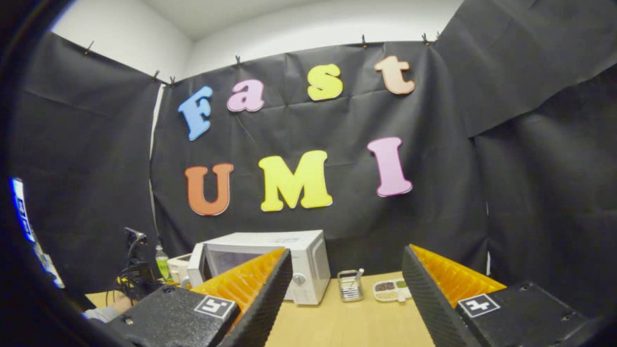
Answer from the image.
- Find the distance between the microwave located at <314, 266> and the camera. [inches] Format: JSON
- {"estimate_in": 25.8}
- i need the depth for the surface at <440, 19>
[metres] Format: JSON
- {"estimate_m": 1.255}
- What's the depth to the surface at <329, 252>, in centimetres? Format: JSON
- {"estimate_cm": 97.7}
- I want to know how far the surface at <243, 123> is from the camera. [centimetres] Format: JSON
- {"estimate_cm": 117.3}
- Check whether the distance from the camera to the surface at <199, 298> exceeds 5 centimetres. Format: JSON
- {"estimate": true}
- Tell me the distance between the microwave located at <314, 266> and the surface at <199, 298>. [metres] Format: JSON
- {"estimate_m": 0.641}
